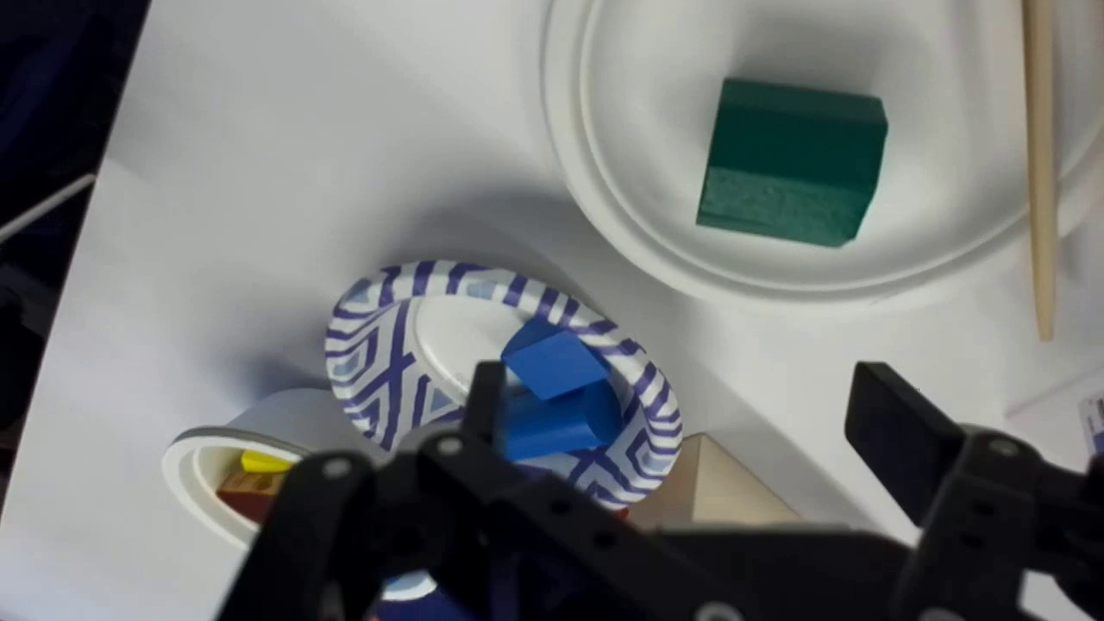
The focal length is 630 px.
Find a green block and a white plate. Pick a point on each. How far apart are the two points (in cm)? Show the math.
Green block: at (788, 164), depth ≈ 16.2 cm
White plate: at (634, 147), depth ≈ 19.6 cm
Difference across the image ≈ 3.8 cm
Depth difference = 19.6 − 16.2 = 3.4 cm
Distance = √(difference across the image² + depth difference²) = √(3.8² + 3.4²) = 5.1 cm
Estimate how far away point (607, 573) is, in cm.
7.8
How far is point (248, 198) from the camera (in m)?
0.265
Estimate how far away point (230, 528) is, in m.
0.375
